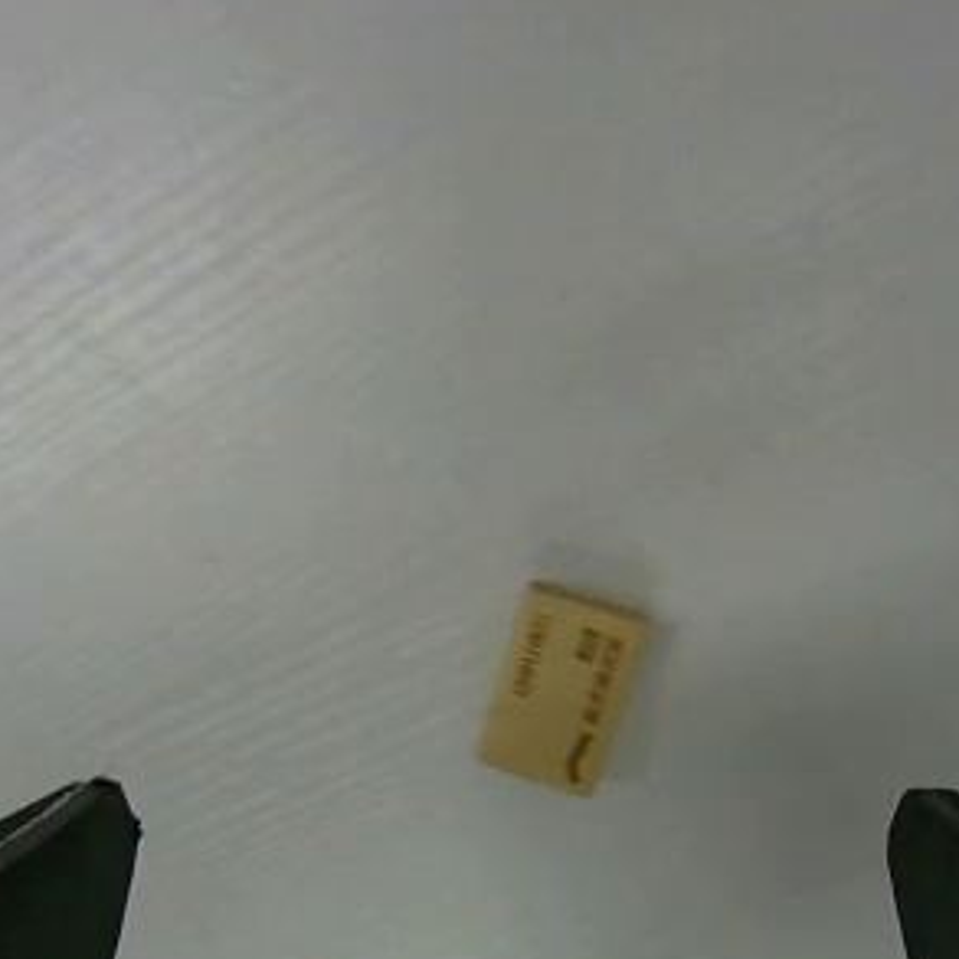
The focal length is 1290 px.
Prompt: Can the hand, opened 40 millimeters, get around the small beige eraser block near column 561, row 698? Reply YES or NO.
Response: YES

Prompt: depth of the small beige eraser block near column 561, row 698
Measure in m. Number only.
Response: 0.220

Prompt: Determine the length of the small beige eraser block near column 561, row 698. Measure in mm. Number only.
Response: 33

